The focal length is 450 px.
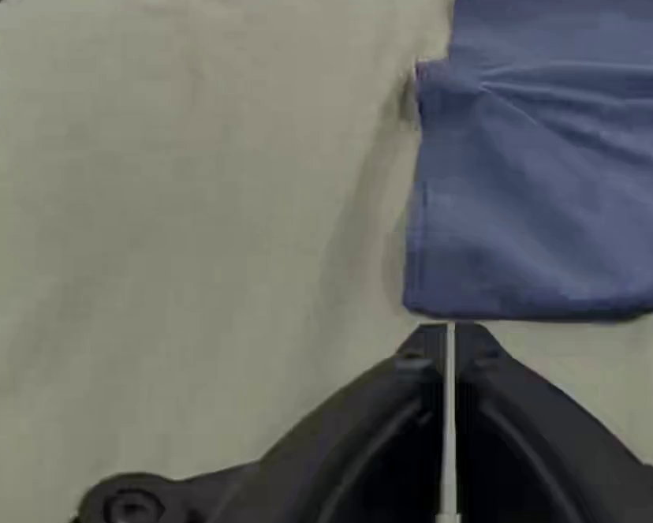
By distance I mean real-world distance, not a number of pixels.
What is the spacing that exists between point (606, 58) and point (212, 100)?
264 millimetres

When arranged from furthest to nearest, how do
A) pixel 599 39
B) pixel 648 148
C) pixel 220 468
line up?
pixel 599 39
pixel 648 148
pixel 220 468

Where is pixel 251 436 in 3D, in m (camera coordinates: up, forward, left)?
(-0.064, 0.160, 0.029)

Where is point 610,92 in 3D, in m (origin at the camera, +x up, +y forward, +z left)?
(0.093, 0.211, -0.164)

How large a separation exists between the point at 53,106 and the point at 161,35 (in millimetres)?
113

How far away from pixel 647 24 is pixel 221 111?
0.322 m

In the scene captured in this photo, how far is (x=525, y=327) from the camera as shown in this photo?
6.32 inches

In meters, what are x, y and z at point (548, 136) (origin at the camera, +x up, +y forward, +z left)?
(0.062, 0.204, -0.114)

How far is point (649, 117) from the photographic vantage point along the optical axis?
19.6 cm

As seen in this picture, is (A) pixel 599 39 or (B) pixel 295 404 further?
(A) pixel 599 39

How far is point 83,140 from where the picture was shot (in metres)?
0.279

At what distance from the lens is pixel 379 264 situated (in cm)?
18.9

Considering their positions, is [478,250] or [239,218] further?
[239,218]

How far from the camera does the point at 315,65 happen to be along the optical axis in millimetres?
280

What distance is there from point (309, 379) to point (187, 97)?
0.208 m

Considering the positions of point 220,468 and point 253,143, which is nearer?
point 220,468

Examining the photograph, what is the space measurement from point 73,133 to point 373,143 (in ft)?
0.711

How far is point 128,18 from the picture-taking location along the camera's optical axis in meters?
0.390

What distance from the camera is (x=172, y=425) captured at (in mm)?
167

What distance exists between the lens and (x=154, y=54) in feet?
1.086

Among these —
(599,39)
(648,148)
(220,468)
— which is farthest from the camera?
(599,39)

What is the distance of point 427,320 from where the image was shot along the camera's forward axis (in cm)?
17.3

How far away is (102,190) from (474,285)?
20.8cm
